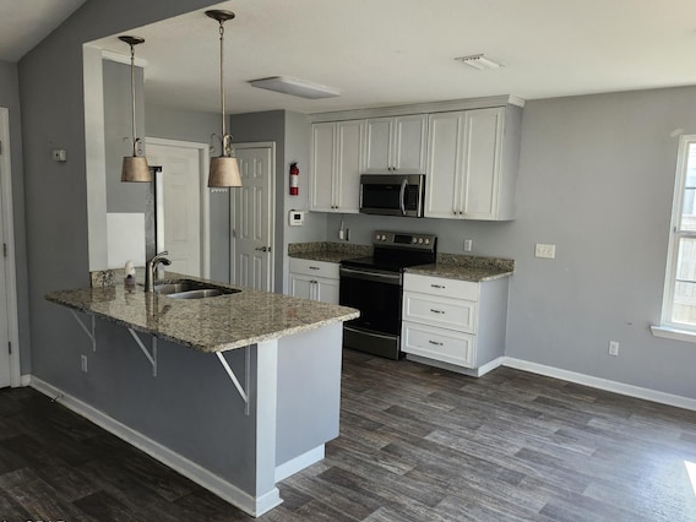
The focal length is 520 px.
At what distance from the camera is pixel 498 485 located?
2.78 meters

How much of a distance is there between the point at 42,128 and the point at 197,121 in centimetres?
196

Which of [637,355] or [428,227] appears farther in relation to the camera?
[428,227]

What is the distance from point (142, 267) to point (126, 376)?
780 millimetres

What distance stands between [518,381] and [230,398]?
2732 mm

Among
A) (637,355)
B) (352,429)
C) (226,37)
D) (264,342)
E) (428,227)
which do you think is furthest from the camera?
(428,227)

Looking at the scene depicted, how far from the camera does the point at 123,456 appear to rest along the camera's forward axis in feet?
9.88

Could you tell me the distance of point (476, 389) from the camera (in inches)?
165

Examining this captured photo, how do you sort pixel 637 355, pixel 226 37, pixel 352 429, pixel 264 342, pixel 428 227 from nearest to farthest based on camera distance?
pixel 264 342 → pixel 226 37 → pixel 352 429 → pixel 637 355 → pixel 428 227

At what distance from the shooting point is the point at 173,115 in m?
5.25

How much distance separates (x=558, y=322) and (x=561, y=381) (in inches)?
19.6

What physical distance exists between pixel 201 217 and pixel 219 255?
49cm

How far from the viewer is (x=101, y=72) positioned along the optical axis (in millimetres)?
3278

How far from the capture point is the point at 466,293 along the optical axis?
14.3 feet

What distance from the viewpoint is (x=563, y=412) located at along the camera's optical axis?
3.75 metres

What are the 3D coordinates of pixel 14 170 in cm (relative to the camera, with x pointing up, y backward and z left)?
(66, -388, 244)

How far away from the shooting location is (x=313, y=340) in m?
2.85

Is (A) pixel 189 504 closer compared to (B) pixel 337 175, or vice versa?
(A) pixel 189 504

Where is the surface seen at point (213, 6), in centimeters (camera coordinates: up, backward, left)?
(116, -239, 61)

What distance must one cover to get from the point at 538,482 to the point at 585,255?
83.4 inches

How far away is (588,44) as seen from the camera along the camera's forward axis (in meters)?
2.77

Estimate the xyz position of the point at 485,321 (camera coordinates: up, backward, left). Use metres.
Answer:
(-0.52, -4.43, -1.18)

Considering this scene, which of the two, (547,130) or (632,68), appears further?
(547,130)
